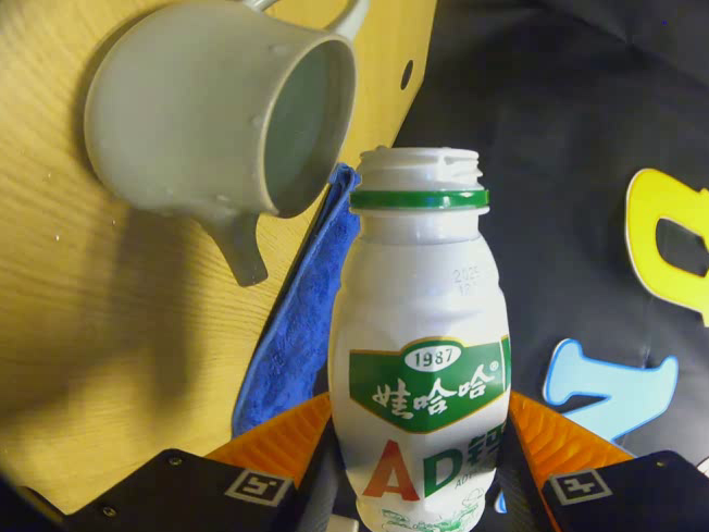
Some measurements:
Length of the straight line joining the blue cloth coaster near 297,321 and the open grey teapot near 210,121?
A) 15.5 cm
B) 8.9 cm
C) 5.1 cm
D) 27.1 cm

D

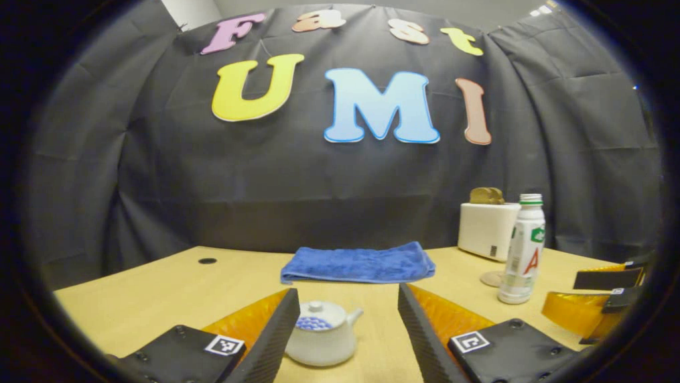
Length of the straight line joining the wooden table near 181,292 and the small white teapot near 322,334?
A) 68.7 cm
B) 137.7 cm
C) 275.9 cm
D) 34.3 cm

D

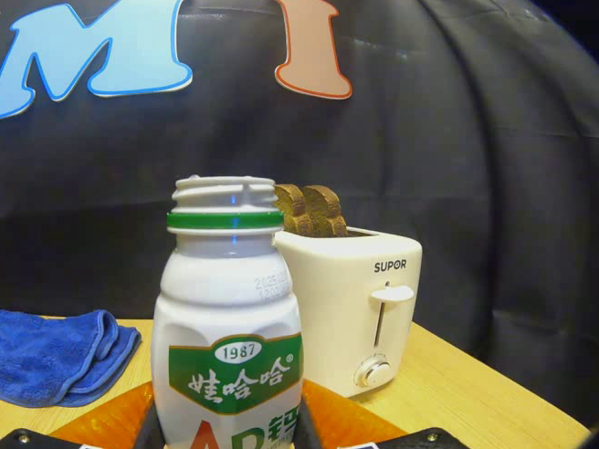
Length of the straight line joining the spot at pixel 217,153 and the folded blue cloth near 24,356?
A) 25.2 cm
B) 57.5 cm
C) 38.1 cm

C

